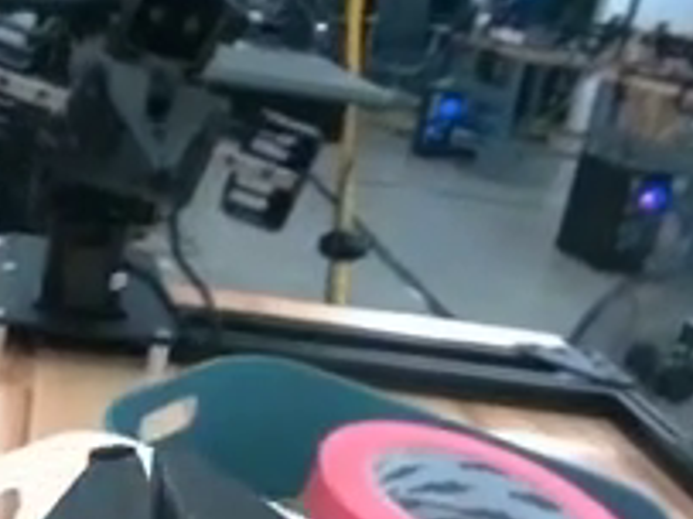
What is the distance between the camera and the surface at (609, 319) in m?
2.89
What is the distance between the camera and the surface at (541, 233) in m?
5.58
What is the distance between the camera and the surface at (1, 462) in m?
0.37
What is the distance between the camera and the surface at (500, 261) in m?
5.05
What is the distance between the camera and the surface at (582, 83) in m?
5.94
